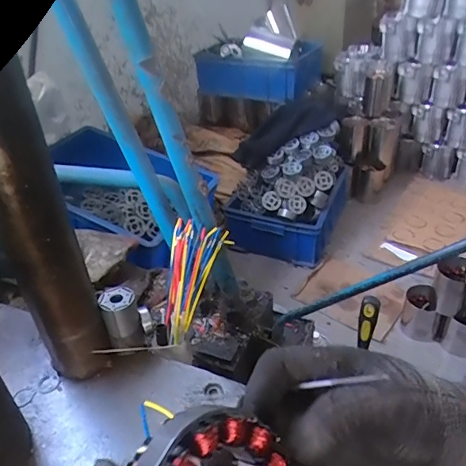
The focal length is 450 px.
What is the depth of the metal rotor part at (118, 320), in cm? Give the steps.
Edge pixels: (113, 286), (126, 347)
Physical size ≈ 6.9 cm
Apparent size = √((126 - 113)² + (347 - 286)²) = 62 px
Distance from the camera = focal length × physical size / apparent size = 450 × 6.9 / 62 = 50.1 cm
